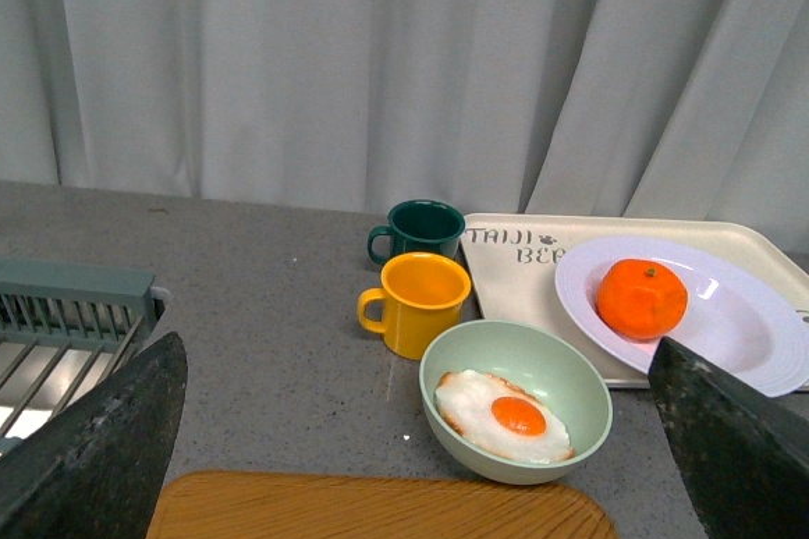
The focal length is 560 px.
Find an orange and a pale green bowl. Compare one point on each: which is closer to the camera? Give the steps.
Orange: pixel (643, 298), depth ≈ 49.4 cm
Pale green bowl: pixel (522, 354), depth ≈ 44.6 cm
Comparison: 44.6 < 49.4
Closer to the camera: pale green bowl
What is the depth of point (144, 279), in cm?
55.5
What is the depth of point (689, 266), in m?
0.611
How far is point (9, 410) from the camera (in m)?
0.476
